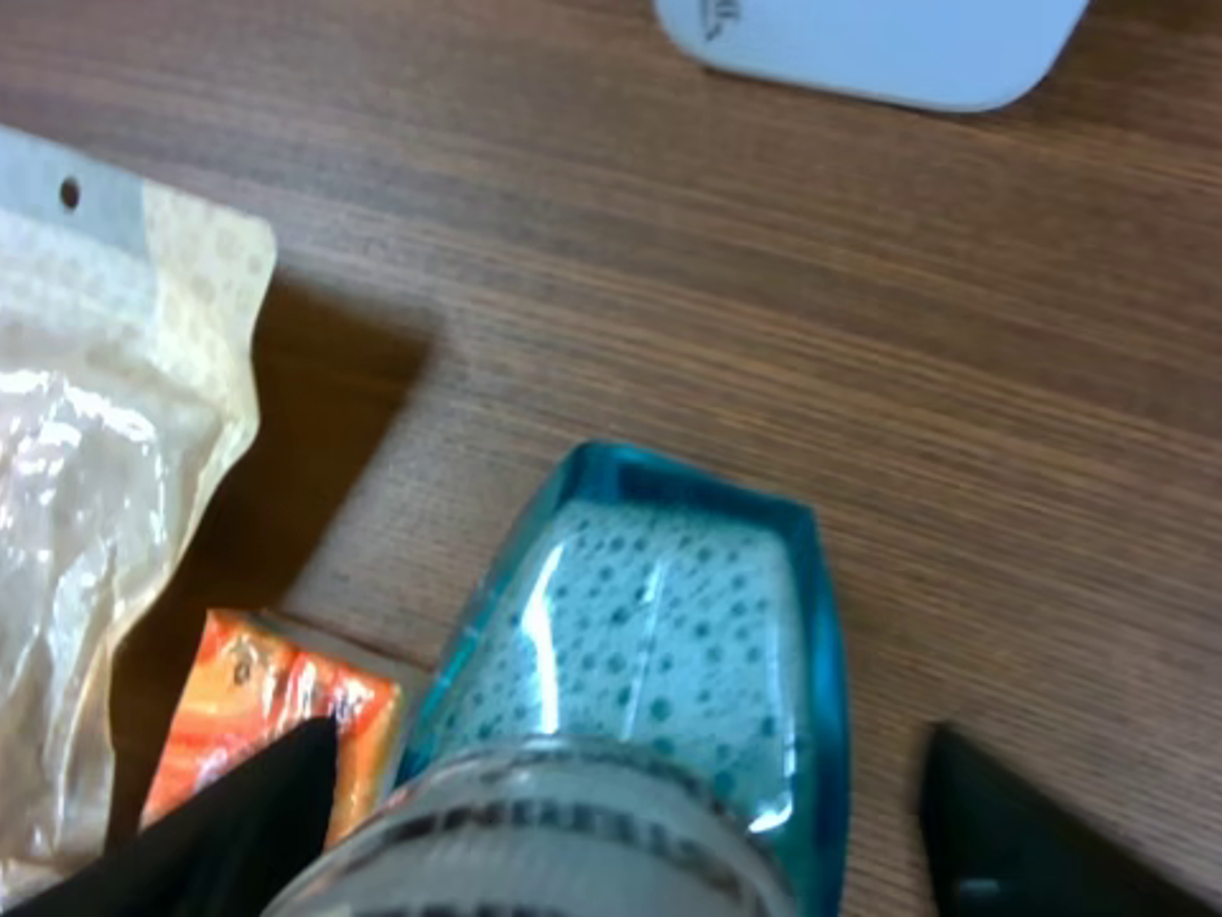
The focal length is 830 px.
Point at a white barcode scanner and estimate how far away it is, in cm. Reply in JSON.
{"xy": [948, 54], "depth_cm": 17.8}
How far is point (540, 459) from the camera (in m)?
0.203
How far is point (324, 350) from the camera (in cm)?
21.5
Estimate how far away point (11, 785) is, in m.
0.189
